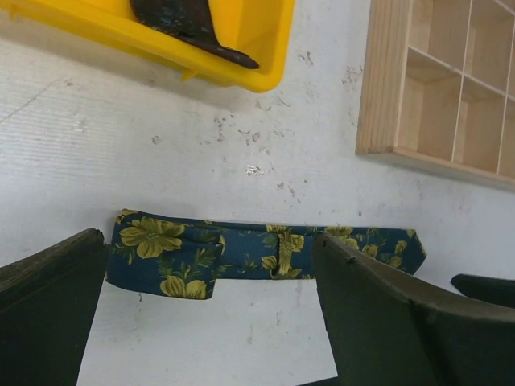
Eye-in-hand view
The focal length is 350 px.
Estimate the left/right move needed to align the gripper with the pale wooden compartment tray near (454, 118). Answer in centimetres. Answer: right by 28.6 cm
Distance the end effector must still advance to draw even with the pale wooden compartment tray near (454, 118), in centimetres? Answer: approximately 25.8 cm
